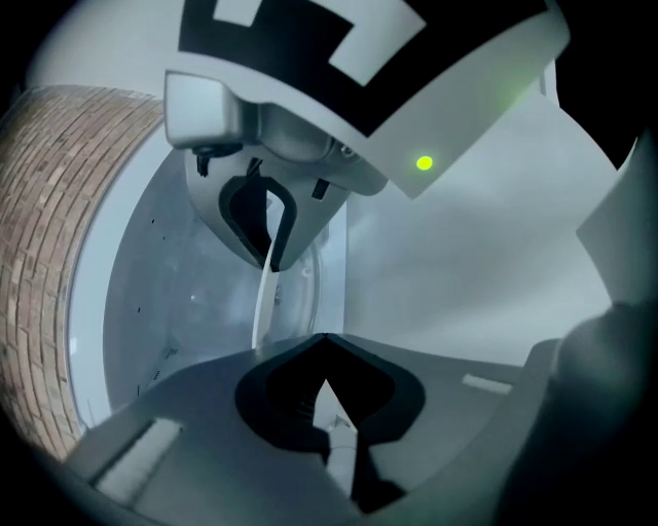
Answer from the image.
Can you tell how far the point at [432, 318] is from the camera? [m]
0.11 meters from the camera.
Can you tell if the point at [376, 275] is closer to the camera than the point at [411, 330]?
No
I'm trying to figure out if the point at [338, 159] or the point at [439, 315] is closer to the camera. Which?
The point at [338, 159] sits closer.
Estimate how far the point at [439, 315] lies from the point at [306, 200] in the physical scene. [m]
Roughly 0.14 meters.
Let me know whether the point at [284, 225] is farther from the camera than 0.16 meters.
No
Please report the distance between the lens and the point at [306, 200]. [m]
Somewhere near 0.10 meters.
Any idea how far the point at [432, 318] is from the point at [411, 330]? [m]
About 0.02 meters apart.
